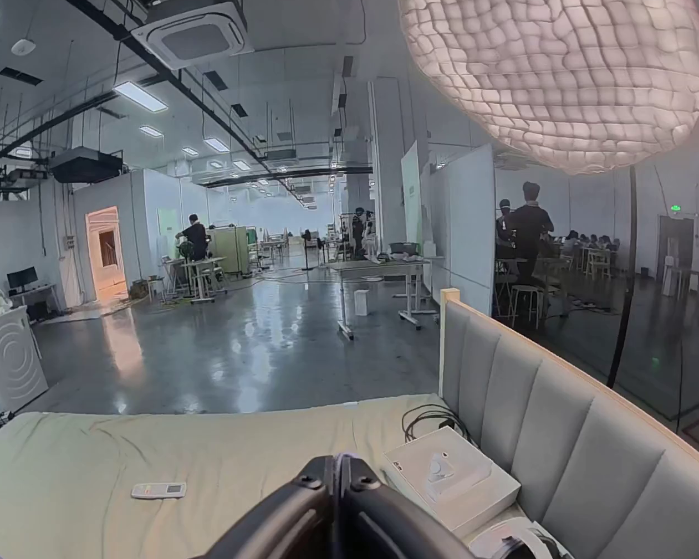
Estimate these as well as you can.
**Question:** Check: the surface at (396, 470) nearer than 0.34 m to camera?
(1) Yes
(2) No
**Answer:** (2)

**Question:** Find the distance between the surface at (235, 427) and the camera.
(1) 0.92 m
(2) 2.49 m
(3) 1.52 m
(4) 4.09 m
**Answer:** (1)

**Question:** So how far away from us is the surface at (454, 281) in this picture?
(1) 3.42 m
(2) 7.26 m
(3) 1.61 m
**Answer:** (1)

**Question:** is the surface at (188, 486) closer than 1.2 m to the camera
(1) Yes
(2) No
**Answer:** (1)

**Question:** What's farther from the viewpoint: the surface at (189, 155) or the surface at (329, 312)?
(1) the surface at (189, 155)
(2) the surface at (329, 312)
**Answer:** (1)

